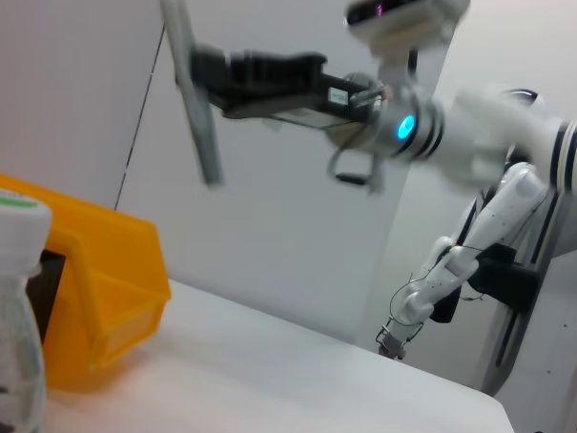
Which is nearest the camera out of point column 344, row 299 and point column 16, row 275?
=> Point column 16, row 275.
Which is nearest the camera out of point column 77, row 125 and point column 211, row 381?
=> Point column 211, row 381.
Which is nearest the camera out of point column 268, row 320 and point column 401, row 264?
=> Point column 268, row 320.
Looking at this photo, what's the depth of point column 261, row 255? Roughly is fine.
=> Around 85cm.
